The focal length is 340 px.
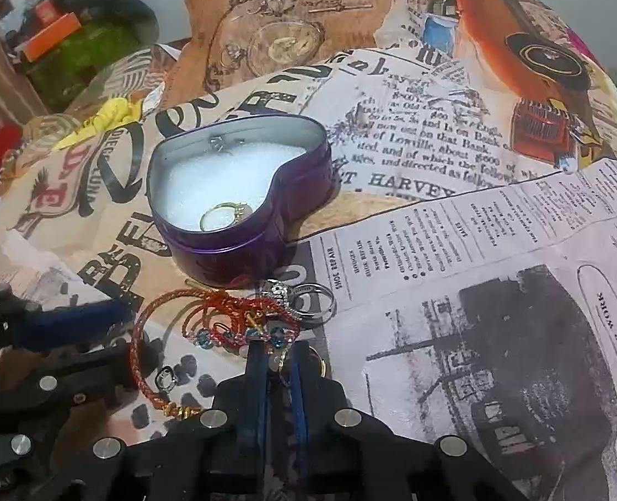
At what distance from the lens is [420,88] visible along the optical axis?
0.768 ft

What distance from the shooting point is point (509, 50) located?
40.6 centimetres

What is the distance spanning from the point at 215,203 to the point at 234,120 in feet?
0.211

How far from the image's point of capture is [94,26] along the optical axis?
3.536 feet

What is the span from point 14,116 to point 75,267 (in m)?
1.813

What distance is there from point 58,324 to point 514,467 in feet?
0.608

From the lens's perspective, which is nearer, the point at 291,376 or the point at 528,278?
the point at 291,376

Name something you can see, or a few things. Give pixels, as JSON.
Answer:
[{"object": "limp red cord bracelets", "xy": [223, 323]}]

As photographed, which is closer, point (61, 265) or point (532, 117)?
point (61, 265)

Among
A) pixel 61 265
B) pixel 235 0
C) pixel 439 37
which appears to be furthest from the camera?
pixel 235 0

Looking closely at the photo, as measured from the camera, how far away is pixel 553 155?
0.180 m

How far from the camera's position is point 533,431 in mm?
87

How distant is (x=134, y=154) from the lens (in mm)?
264

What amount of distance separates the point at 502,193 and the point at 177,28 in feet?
5.693

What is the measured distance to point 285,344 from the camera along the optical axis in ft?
0.418

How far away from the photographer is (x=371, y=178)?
0.187 metres

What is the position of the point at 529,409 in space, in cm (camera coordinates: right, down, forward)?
(8.2, 5.5, 9.4)

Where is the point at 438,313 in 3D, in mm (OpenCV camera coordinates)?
(53, 25, 130)
